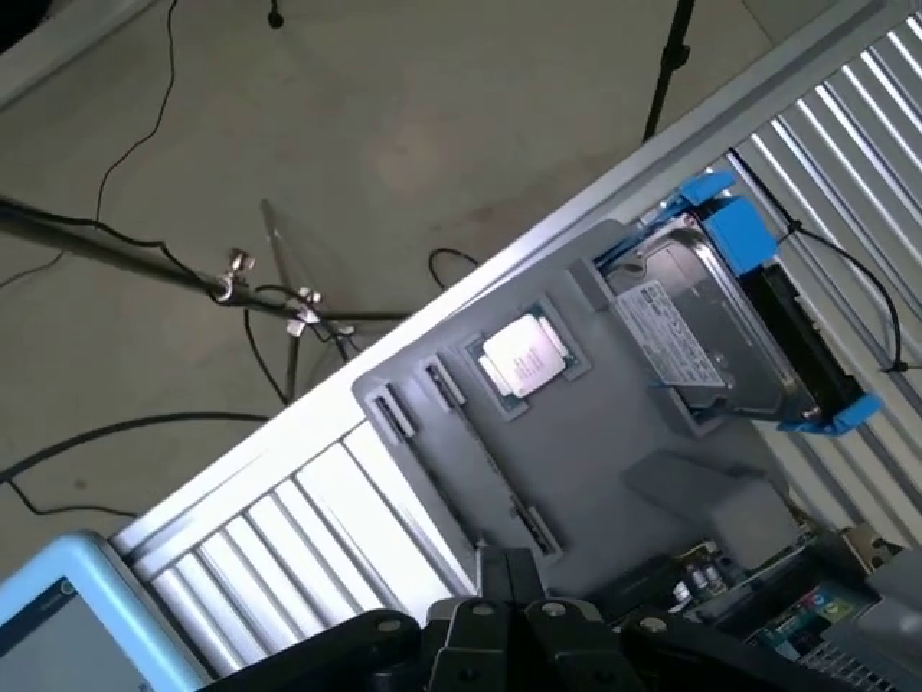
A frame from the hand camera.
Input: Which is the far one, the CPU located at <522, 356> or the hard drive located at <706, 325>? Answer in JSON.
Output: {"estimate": "CPU"}
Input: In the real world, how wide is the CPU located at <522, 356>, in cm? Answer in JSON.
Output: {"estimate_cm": 5.0}
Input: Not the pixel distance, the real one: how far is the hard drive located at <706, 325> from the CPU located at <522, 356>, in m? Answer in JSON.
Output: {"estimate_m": 0.124}
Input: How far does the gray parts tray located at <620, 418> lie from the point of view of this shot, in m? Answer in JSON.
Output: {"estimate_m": 0.366}
